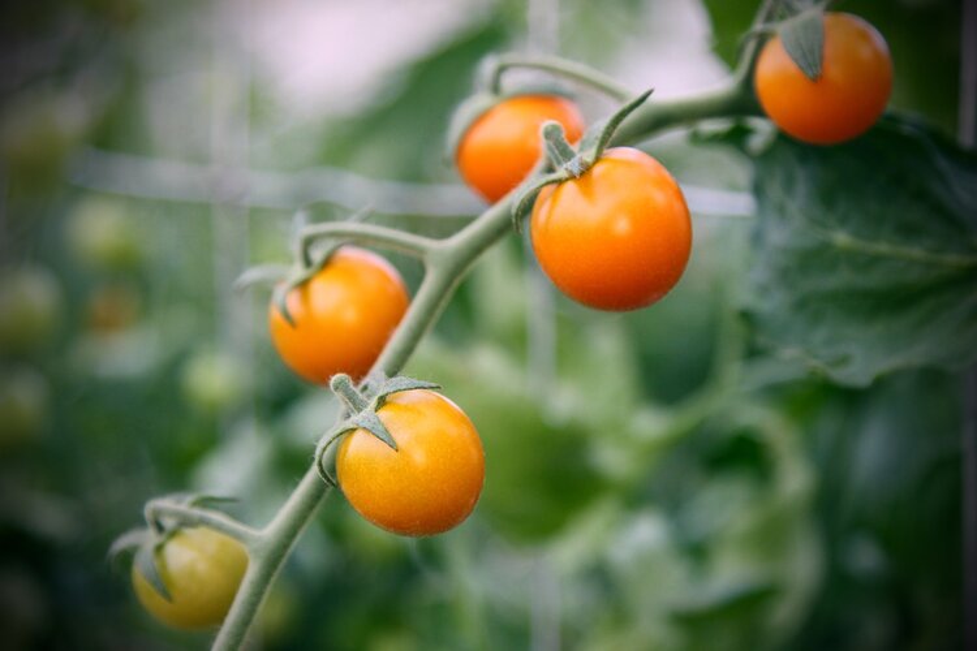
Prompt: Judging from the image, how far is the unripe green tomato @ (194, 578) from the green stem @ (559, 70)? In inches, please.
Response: 4.6 inches

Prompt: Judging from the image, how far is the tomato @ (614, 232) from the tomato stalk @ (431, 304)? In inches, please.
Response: 1.5 inches

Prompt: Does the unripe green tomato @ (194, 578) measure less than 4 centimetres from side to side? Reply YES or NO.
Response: YES

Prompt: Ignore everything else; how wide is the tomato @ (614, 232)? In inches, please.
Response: 1.0 inches

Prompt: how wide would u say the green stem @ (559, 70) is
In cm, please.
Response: 0.3 centimetres

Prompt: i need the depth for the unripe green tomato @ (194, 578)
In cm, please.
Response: 25.4 centimetres

